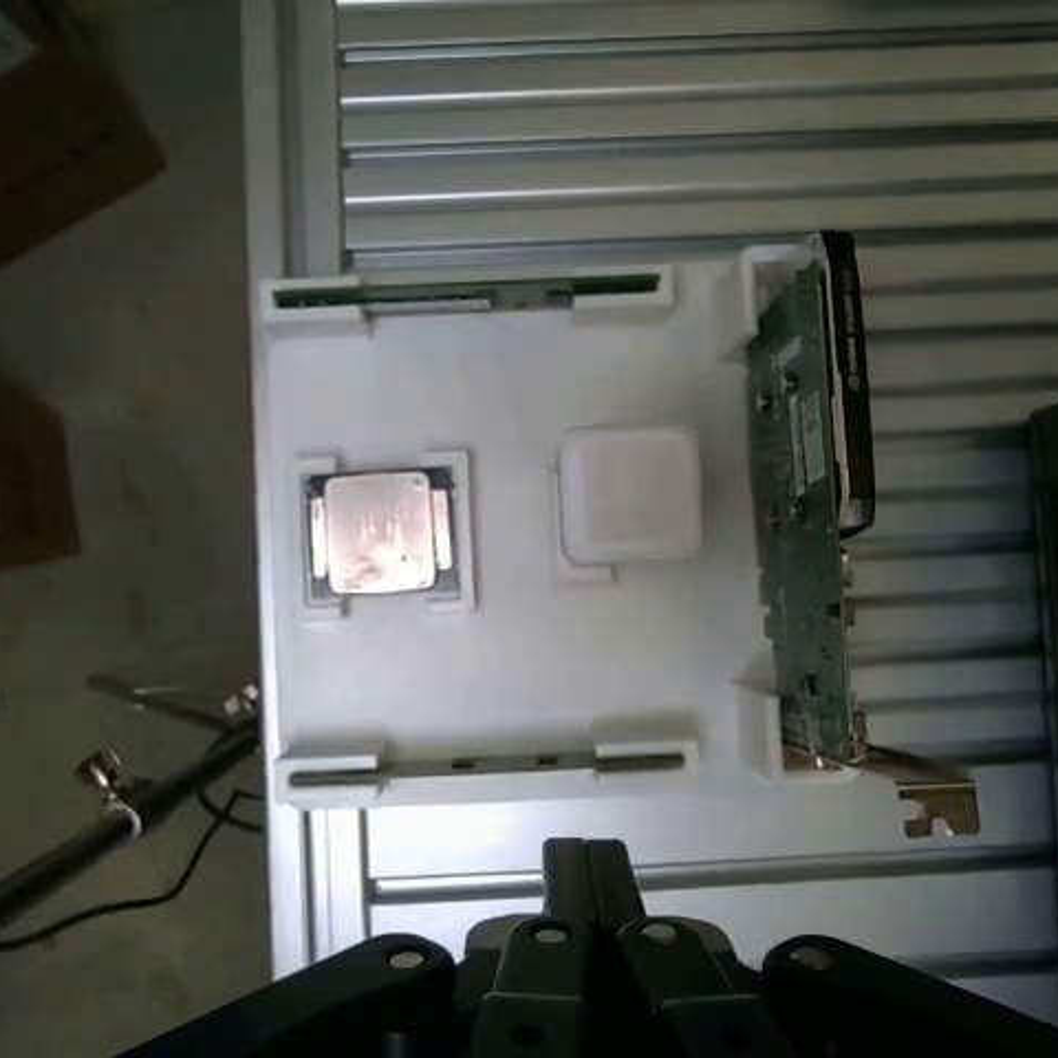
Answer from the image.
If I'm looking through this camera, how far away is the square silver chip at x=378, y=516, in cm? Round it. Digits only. 31
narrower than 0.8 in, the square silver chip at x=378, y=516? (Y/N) N.
